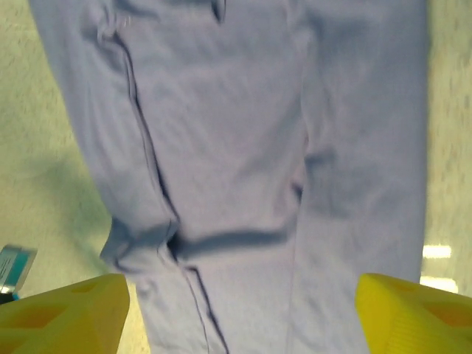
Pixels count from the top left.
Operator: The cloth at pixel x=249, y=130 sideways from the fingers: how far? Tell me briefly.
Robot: Probably 0.7cm right.
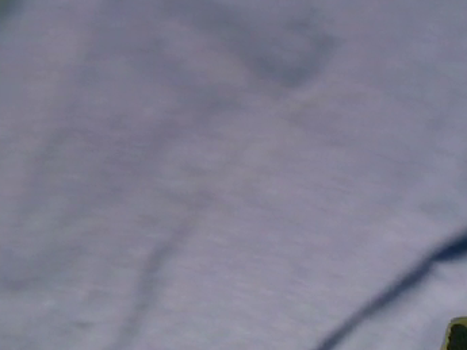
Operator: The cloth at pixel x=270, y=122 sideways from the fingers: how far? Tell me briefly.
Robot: Probably 3.3cm right.
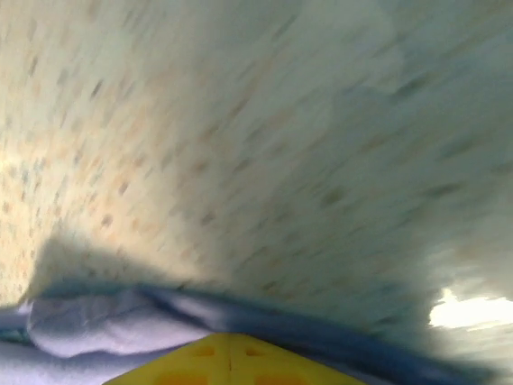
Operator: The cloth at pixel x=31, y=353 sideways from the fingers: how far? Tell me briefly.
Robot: Probably 9.9cm left.
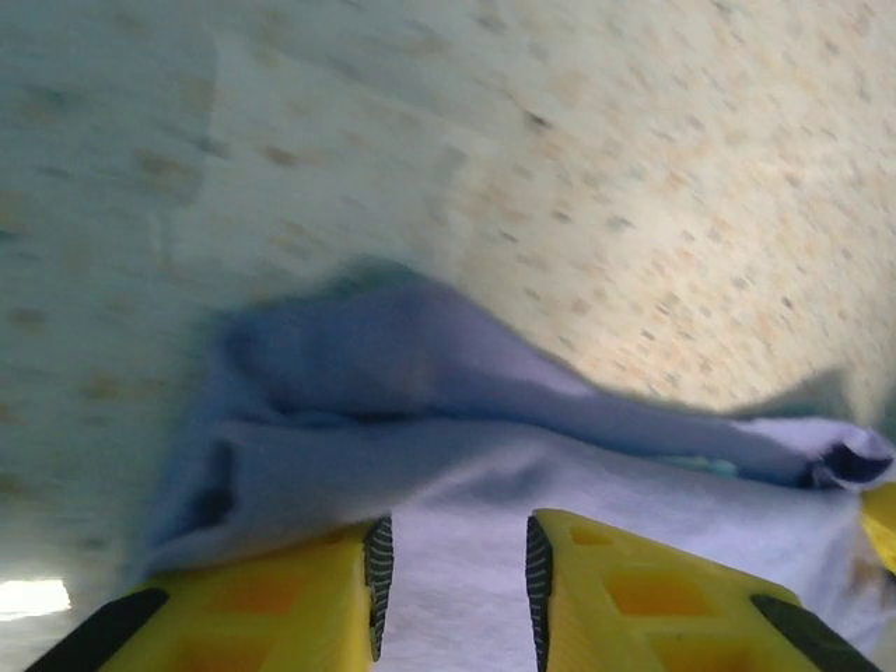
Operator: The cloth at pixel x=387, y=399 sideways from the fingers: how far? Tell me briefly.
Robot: Probably 1.1cm left.
